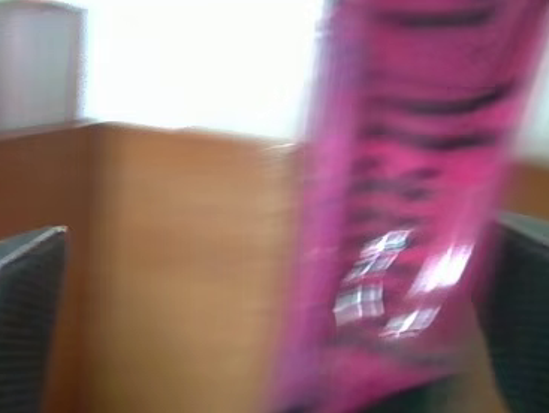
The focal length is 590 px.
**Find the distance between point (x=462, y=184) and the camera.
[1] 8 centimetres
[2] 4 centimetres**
[1]

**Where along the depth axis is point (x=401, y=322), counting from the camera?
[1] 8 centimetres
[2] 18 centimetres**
[1]

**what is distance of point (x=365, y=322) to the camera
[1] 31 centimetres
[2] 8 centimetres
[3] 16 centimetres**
[2]

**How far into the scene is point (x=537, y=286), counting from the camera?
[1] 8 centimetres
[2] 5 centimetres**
[1]

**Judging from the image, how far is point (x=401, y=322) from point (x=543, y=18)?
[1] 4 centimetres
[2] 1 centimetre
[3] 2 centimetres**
[1]

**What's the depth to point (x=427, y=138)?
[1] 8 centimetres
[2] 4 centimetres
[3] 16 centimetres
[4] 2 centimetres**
[1]

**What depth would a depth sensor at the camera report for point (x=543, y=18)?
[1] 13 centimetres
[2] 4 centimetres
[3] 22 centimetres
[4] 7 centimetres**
[4]

